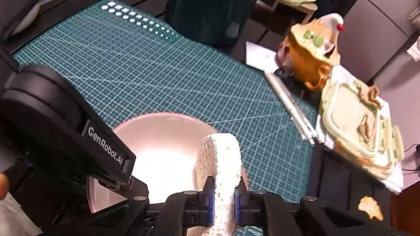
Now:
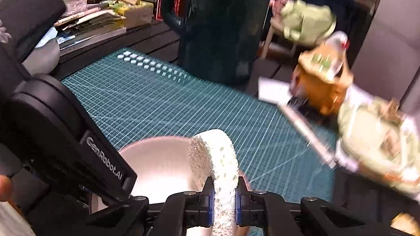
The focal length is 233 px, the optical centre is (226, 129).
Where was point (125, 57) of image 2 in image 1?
[109, 8]
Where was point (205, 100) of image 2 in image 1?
[193, 63]
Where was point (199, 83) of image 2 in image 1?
[187, 43]
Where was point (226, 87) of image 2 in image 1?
[214, 49]
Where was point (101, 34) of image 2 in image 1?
out of view
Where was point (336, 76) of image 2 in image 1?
[326, 54]
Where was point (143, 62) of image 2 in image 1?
[129, 15]
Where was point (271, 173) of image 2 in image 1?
[255, 145]
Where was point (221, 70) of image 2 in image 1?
[211, 31]
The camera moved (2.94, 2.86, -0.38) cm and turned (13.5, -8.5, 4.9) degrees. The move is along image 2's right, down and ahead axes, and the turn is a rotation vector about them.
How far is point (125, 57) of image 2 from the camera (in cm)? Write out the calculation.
Match in image 1: (109, 8)
Lens distortion: too large to triangulate
Depth: about 40.7 cm
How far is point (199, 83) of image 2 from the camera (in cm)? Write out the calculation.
Match in image 1: (187, 43)
Lens distortion: too large to triangulate
Depth: about 38.7 cm
